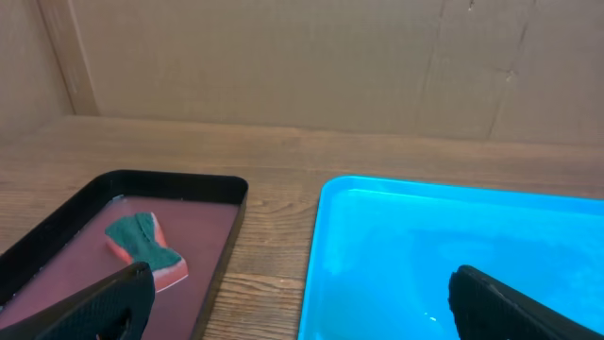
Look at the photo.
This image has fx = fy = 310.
Between the brown board wall at (282, 57) and point (471, 316), which is further from where the shot was taken?
Answer:
The brown board wall at (282, 57), by depth.
What's the distance to point (491, 125) from the camera position? Give it in metres.
Answer:
Maybe 0.603 metres.
Compare the depth of point (179, 294) and point (485, 148); which is closer to the camera?
Answer:
Point (179, 294) is in front.
Estimate the distance between the camera and point (512, 116). Give it in metres.
Answer:
0.591 metres, roughly.
Which is nearer in depth, point (498, 216) or point (471, 26)?
Answer:
Point (498, 216) is in front.
How far from the brown board wall at (282, 57) is point (512, 116)? Give it in metres.
Answer:
roughly 0.461 metres
Please estimate how far point (498, 216) lies from point (179, 294). Give it in metres.
Answer:
About 0.382 metres.
